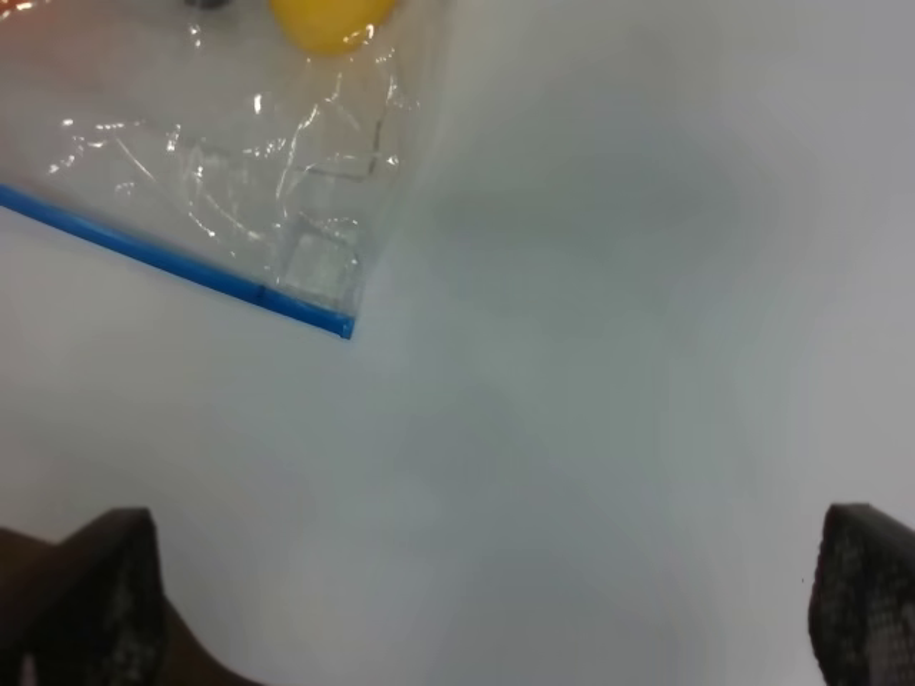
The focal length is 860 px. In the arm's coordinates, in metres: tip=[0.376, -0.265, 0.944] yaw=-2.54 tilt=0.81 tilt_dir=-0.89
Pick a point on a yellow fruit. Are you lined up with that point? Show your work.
Yellow fruit: at (325, 27)
Where the gripper would land if it went straight down: (517, 670)
Error right in the image: about -0.083 m
Error up in the image: about 0.292 m
Image right, in the arm's axes = (cos(yaw), sin(yaw)) = (cos(-2.54), sin(-2.54)) = (-0.824, -0.566)
Image up, in the arm's axes = (-sin(yaw), cos(yaw)) = (0.566, -0.824)
Move = error right * image right + error up * image up = -0.083 * (-0.824, -0.566) + 0.292 * (0.566, -0.824) = (0.234, -0.194) m
New position = tip + move = (0.376, -0.265) + (0.234, -0.194) = (0.610, -0.459) m
Length of the move = sqrt(0.234^2 + (-0.194)^2) = 0.304 m
Lined up (within 0.02 m)? 0.304 >= 0.02, so no
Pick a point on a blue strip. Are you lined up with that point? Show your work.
Blue strip: at (160, 257)
Where the gripper would land if it went straight down: (517, 670)
Error right in the image: about -0.160 m
Error up in the image: about 0.181 m
Image right, in the arm's axes = (cos(yaw), sin(yaw)) = (cos(-2.54), sin(-2.54)) = (-0.824, -0.566)
Image up, in the arm's axes = (-sin(yaw), cos(yaw)) = (0.566, -0.824)
Move = error right * image right + error up * image up = -0.160 * (-0.824, -0.566) + 0.181 * (0.566, -0.824) = (0.234, -0.059) m
New position = tip + move = (0.376, -0.265) + (0.234, -0.059) = (0.610, -0.324) m
Length of the move = sqrt(0.234^2 + (-0.059)^2) = 0.241 m
Lined up (within 0.02 m)? 0.241 >= 0.02, so no
